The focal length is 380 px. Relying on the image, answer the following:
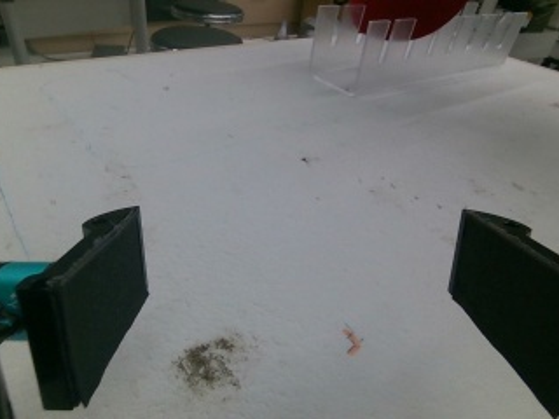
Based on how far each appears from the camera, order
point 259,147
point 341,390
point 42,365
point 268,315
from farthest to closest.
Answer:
point 259,147
point 268,315
point 341,390
point 42,365

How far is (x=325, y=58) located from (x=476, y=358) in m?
0.326

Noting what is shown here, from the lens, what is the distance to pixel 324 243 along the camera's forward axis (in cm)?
19.4

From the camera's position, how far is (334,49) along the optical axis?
0.393 metres

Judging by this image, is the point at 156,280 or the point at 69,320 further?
the point at 156,280

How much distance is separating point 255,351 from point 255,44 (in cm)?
41.8

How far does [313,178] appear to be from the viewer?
24.2cm

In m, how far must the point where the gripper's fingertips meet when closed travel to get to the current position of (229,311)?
0.058

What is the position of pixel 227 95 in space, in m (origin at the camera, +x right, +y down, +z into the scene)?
(-0.046, -0.101, 0.334)

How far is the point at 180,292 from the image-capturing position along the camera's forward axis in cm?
15.8

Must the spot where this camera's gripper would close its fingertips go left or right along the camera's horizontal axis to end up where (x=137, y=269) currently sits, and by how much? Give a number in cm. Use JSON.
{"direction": "left", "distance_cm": 3.9}

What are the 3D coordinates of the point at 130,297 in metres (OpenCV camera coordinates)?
(-0.035, 0.021, 0.088)

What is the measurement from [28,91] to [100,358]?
30.2cm

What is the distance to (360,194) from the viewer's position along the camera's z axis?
0.769 feet

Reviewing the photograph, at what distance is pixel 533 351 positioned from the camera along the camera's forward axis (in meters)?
0.075

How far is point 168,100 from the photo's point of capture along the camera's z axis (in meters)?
0.310

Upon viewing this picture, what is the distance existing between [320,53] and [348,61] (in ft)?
0.113

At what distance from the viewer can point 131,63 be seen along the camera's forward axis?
1.212ft

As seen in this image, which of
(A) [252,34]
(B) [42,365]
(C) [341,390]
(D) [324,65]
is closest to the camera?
(B) [42,365]

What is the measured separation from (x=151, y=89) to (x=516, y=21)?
0.446 m

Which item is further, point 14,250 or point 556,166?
point 556,166

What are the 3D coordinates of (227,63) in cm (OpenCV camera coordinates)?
(-5.6, -15.6, 40.3)

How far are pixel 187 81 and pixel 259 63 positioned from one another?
0.321ft

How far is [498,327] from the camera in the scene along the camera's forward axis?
3.37 inches

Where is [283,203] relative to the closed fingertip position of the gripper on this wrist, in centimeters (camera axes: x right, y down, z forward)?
(-0.2, -1.1, 10.3)

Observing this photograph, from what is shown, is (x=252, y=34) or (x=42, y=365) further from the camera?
(x=252, y=34)

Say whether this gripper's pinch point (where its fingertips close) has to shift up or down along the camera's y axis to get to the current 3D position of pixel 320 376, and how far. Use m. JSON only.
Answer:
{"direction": "down", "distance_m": 0.053}
